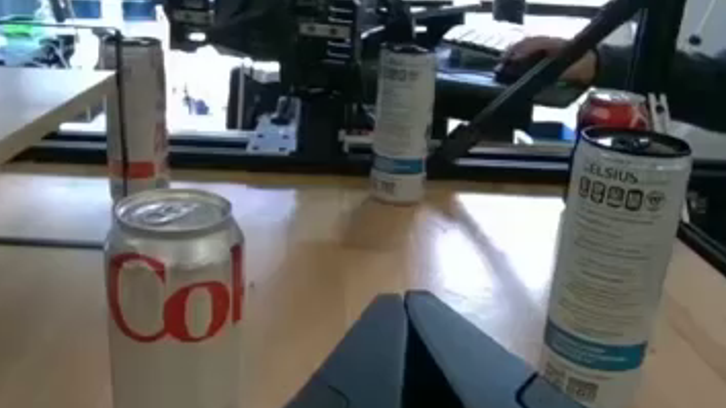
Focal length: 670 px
* **foreground pick, the spot at pixel (148, 52) vs the spot at pixel (460, 339):** the spot at pixel (460, 339)
* **foreground pick, the spot at pixel (396, 134) vs the spot at pixel (521, 185):** the spot at pixel (396, 134)
* **foreground pick, the spot at pixel (655, 126) vs the spot at pixel (382, 234):** the spot at pixel (382, 234)
* **3D distance between the spot at pixel (148, 52) and the spot at pixel (655, 126):** 0.540 meters
